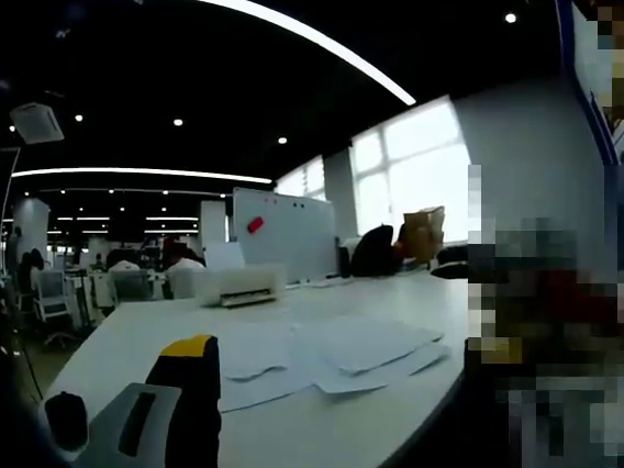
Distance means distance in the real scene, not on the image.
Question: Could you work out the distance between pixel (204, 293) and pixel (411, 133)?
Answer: 10.0 feet

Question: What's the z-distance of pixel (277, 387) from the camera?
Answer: 0.9 feet

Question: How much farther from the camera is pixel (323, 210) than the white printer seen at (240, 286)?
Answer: 3.0 feet

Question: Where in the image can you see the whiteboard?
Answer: (283, 233)

